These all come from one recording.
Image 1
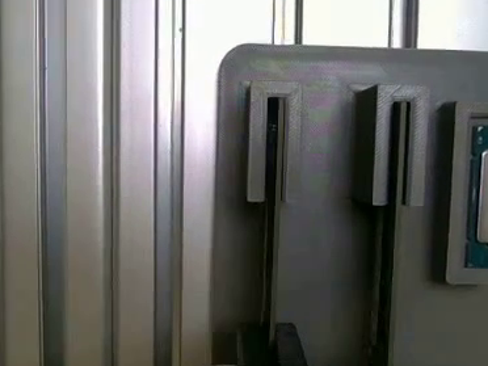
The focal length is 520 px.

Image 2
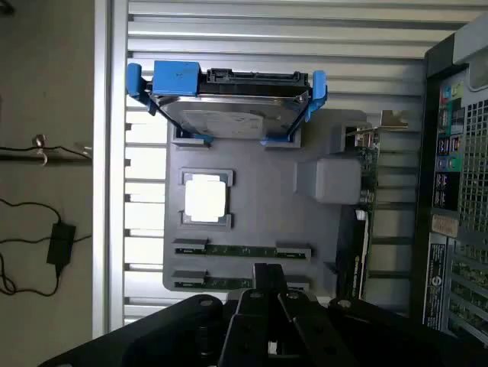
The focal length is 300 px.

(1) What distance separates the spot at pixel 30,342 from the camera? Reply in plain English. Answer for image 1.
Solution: I'd estimate 17.7cm.
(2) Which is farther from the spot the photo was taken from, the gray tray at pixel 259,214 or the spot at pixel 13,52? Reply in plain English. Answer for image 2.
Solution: The spot at pixel 13,52 lies farther out.
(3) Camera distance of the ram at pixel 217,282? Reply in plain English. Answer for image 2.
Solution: About 33.1cm from the camera.
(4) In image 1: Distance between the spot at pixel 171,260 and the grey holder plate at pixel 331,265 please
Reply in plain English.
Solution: 5.5cm or so.
